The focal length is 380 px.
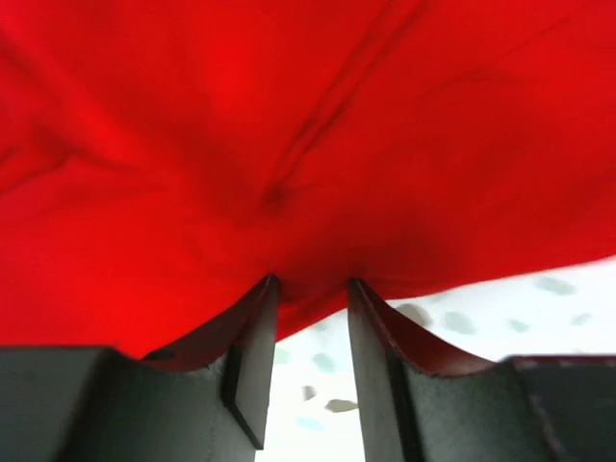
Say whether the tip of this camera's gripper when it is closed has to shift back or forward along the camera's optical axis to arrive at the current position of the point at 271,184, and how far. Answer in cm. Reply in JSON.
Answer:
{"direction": "back", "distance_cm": 2.0}

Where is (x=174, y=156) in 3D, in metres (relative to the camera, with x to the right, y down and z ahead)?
(-0.048, -0.027, 0.129)

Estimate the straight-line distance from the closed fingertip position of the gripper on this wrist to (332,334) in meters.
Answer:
0.036

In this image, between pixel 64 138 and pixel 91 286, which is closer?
pixel 64 138

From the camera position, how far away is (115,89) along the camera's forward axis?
0.119 metres

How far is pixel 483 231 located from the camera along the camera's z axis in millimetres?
127

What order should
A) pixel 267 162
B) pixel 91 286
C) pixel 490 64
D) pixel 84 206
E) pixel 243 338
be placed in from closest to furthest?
pixel 243 338 → pixel 490 64 → pixel 267 162 → pixel 84 206 → pixel 91 286

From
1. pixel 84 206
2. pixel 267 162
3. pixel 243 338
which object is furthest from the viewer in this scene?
pixel 84 206

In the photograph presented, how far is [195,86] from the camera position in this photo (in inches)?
4.55

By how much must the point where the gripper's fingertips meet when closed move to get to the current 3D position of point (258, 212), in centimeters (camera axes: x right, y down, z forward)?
(-1.9, -2.7, -1.4)

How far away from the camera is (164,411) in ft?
0.151

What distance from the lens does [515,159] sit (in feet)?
0.377

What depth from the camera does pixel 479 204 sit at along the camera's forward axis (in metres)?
0.123

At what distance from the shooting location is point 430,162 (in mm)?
119

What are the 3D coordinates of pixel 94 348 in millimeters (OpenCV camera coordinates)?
(-20, 10, 34)

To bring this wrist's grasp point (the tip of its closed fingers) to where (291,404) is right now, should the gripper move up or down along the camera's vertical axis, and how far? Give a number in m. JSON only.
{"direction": "down", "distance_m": 0.073}

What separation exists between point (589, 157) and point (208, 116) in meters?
0.117

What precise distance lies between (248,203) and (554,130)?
99 mm

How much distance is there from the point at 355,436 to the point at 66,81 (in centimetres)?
21.3

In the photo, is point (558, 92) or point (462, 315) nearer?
point (558, 92)

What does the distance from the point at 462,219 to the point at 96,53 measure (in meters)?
0.127

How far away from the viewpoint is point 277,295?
136 millimetres

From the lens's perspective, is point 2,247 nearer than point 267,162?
No

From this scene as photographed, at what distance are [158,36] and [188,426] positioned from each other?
10.6 cm

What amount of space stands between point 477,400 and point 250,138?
10.4 cm

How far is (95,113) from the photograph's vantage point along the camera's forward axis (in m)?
0.123

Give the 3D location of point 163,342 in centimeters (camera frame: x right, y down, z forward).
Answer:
(-7.1, 4.9, 17.7)
